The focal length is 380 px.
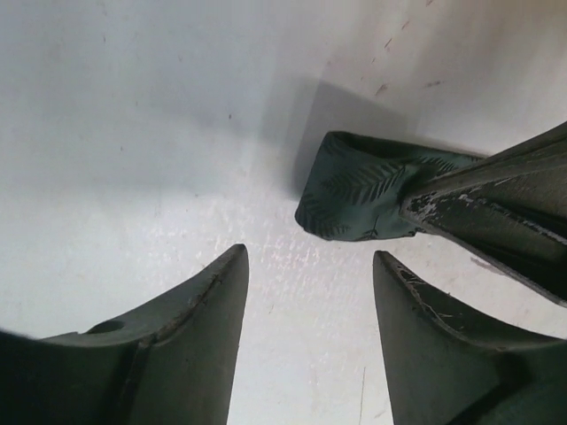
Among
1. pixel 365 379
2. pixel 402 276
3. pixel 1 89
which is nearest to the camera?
pixel 402 276

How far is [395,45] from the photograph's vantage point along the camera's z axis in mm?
173

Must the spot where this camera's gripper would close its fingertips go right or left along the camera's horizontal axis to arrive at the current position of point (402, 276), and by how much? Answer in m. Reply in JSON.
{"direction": "right", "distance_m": 0.025}

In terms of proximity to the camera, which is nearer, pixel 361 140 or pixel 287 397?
pixel 361 140

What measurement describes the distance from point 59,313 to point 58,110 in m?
0.088

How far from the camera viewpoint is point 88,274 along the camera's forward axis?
6.73 inches

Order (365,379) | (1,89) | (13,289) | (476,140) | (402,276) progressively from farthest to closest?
1. (365,379)
2. (476,140)
3. (13,289)
4. (1,89)
5. (402,276)

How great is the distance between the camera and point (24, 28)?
0.131 m

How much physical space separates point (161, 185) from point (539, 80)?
216mm

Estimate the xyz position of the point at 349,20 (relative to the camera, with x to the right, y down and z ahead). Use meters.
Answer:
(0.029, -0.083, 0.162)

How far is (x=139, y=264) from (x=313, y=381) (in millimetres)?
141

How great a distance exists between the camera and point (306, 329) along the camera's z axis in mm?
228

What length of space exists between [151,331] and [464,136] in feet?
0.643

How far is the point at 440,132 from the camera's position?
0.201 m

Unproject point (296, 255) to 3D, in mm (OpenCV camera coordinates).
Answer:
(7, 23, 203)

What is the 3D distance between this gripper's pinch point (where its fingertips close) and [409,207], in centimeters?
5.5

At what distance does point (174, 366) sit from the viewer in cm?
7.4

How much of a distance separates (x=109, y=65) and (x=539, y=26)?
0.698 feet

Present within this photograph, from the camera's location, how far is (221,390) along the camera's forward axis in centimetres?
10.8

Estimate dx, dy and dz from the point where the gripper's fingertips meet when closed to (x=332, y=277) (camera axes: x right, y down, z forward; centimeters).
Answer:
(1.9, 2.0, 6.9)

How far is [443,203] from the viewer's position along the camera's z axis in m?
0.159

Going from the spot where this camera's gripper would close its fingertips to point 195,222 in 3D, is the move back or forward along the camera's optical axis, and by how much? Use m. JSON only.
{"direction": "forward", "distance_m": 0.028}

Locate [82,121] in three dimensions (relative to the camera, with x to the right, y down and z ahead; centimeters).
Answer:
(-7.4, -3.4, 14.7)

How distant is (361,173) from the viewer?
0.160 metres

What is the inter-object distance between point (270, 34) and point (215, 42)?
0.073ft

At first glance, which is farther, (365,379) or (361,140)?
(365,379)

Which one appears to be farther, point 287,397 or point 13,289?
point 287,397
